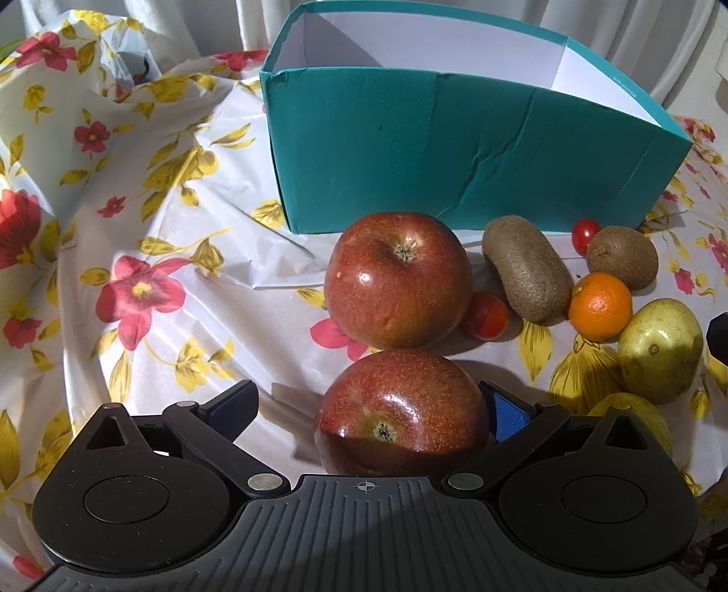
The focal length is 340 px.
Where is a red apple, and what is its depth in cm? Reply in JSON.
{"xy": [398, 282], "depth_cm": 13.2}
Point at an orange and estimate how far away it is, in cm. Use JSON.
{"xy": [600, 309], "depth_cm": 15.5}
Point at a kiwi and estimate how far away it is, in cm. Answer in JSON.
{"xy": [537, 280], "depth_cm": 16.2}
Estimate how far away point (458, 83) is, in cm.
12.6
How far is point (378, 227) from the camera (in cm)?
14.5
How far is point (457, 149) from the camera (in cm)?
15.9
